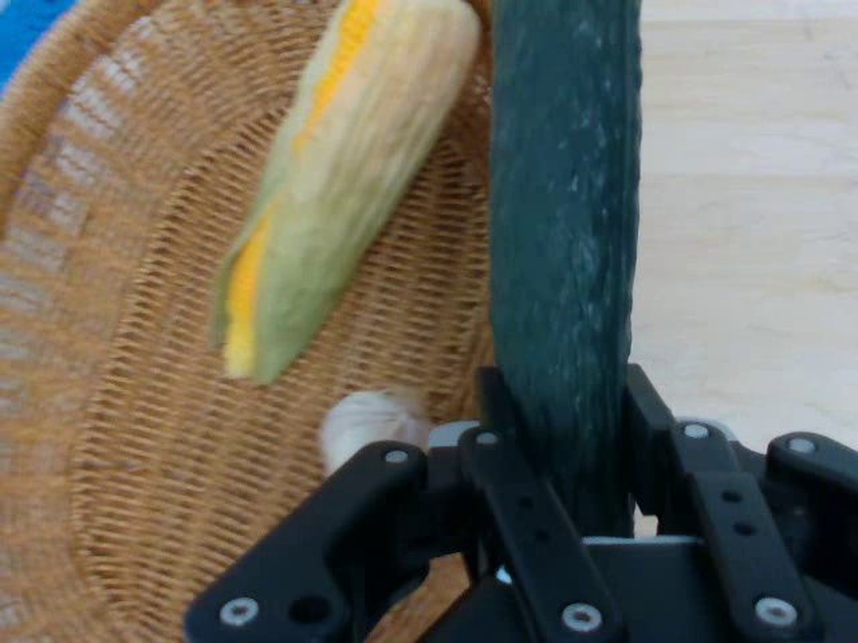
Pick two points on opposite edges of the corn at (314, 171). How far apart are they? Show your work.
Actual span ≈ 5.3 cm
Opposite edges: (270, 150), (393, 210)
Span in pixels = √((393 - 270)² + (210 - 150)²) = 137 px
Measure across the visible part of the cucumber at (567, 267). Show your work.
Actual span ≈ 2.9 cm
Opposite edges: (493, 266), (633, 268)
Span in pixels = √((633 - 493)² + (268 - 266)²) = 140 px
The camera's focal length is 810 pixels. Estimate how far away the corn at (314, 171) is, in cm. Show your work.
Depth = focal length × actual span / span in pixels = 810 × 5.3 / 137 = 31.3 cm
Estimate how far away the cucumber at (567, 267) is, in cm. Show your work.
Depth = focal length × actual span / span in pixels = 810 × 2.9 / 140 = 16.8 cm
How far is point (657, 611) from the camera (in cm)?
10.3
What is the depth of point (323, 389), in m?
0.354
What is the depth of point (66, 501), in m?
0.368
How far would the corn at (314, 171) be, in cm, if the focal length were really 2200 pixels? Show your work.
Depth = focal length × actual span / span in pixels = 2200 × 5.3 / 137 = 85.1 cm
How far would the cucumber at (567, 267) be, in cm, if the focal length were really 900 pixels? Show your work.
Depth = focal length × actual span / span in pixels = 900 × 2.9 / 140 = 18.6 cm
